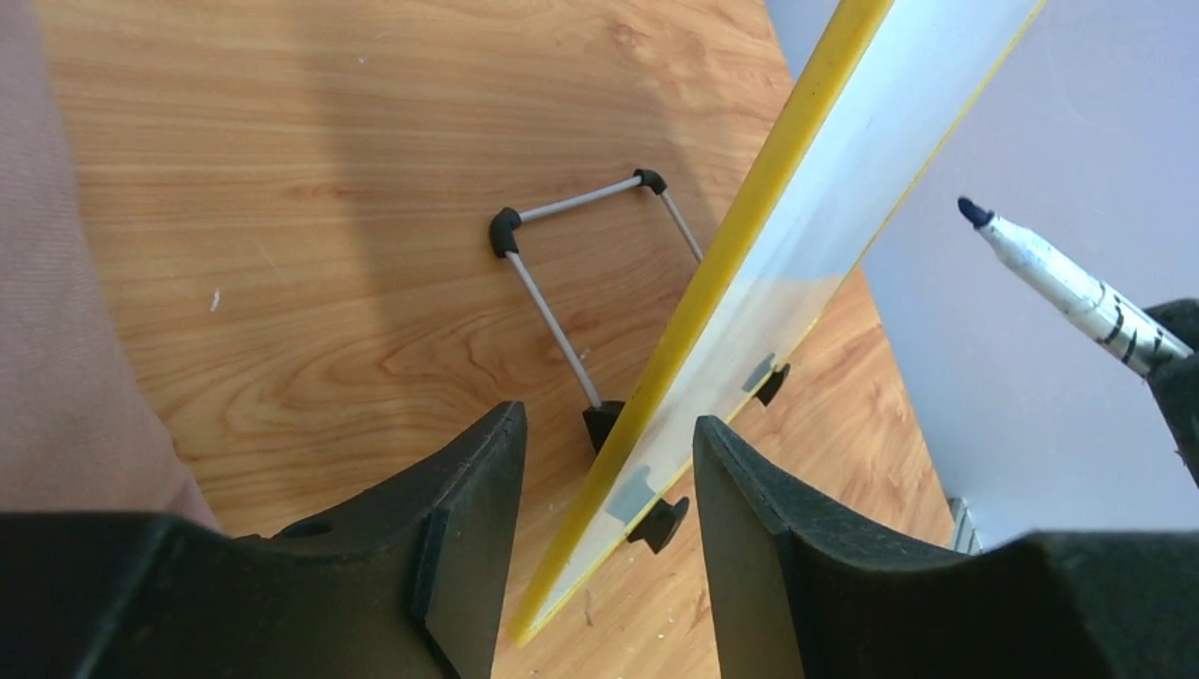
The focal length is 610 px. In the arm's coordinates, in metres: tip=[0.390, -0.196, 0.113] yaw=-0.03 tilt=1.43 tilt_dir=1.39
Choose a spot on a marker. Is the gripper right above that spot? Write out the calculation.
Marker: pixel (1100, 311)
Spot straight below the gripper: (607, 421)
Error right in the image ≈ 0.045 m
Error up in the image ≈ 0.011 m
Image right, in the arm's axes = (cos(yaw), sin(yaw)) = (cos(-0.03), sin(-0.03)) = (1.000, -0.030)
Image up, in the arm's axes = (-sin(yaw), cos(yaw)) = (0.030, 1.000)
Move = error right × image right + error up × image up = 0.045 × (1.000, -0.030) + 0.011 × (0.030, 1.000) = (0.045, 0.010) m
Target = tip + move = (0.390, -0.196) + (0.045, 0.010) = (0.435, -0.186) m
Distance to move = √(0.045² + 0.010²) = 0.046 m
Lined up (within 0.02 m)? 0.046 ≥ 0.02, so no
